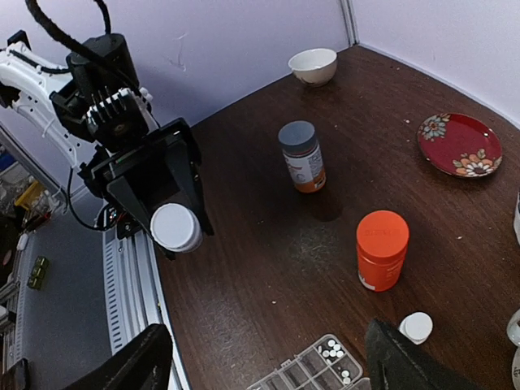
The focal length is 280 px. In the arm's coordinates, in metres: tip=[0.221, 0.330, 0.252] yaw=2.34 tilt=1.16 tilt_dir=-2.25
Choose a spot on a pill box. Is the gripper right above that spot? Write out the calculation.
Pill box: pixel (311, 371)
Spot straight below the gripper: (327, 373)
Offset right in the image ~ -0.018 m
Offset up in the image ~ 0.005 m
Image right, in the arm's axes = (cos(yaw), sin(yaw)) = (cos(2.34), sin(2.34)) = (-0.696, 0.718)
Image up, in the arm's axes = (-sin(yaw), cos(yaw)) = (-0.718, -0.696)
Move = offset right * image right + offset up * image up = -0.018 * (-0.696, 0.718) + 0.005 * (-0.718, -0.696) = (0.009, -0.016) m
Target = tip + move = (0.221, 0.330) + (0.009, -0.016) = (0.230, 0.314) m
Distance to move = sqrt(0.009**2 + (-0.016)**2) = 0.018 m
Lined up (within 0.02 m)? 0.018 < 0.02, so yes
